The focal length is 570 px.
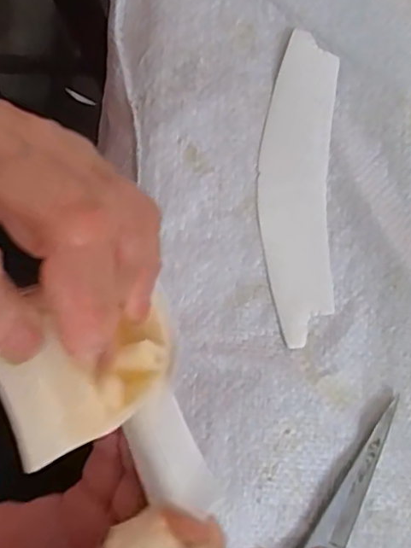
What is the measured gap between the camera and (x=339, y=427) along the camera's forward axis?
256 millimetres

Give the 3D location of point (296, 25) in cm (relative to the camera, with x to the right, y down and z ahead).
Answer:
(4.8, -12.7, 28.2)

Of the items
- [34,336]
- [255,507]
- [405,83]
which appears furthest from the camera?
[405,83]

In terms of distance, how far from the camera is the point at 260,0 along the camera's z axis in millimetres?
283

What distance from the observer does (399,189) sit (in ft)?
0.904

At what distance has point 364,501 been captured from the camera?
0.251m

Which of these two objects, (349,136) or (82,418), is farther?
(349,136)

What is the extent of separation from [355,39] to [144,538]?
0.799 ft

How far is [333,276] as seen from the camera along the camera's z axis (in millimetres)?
269

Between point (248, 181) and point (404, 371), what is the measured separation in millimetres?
117

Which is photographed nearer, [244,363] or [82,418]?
[82,418]

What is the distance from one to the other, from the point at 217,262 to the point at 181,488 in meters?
0.113

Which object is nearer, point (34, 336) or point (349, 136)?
point (34, 336)

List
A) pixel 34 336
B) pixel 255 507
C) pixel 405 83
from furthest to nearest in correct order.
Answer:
pixel 405 83, pixel 255 507, pixel 34 336

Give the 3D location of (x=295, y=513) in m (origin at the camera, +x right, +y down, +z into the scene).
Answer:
(0.041, 0.105, 0.251)

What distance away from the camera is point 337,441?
25.5 centimetres

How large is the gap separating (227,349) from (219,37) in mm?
154

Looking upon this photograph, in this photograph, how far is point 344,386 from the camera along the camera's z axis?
0.259 meters

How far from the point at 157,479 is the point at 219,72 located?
0.624ft

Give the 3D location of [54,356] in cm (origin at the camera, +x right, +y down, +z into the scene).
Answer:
(-4.0, 2.2, 16.1)

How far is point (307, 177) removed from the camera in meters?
0.274

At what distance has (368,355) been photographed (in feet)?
0.862

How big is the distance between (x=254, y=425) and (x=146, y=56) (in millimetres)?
184
